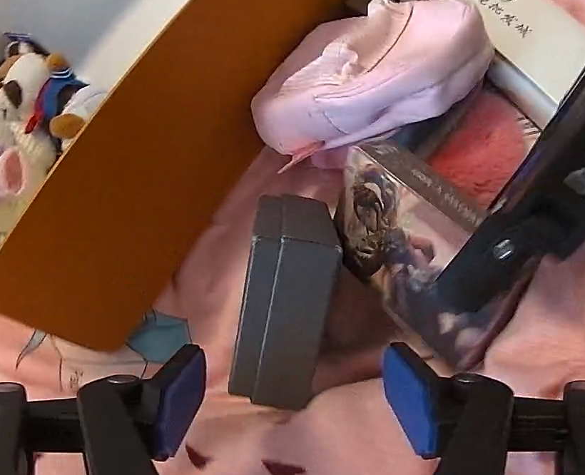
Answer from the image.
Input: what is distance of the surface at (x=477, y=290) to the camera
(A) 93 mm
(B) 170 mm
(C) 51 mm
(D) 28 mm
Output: B
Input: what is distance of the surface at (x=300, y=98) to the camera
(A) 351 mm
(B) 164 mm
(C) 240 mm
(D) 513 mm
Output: C
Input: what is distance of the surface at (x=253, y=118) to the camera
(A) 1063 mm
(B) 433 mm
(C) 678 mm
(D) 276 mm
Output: D
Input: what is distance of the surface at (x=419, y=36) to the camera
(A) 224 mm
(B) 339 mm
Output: A
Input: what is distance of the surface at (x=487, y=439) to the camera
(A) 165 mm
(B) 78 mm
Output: B
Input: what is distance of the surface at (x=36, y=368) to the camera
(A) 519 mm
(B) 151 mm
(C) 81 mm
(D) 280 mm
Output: D
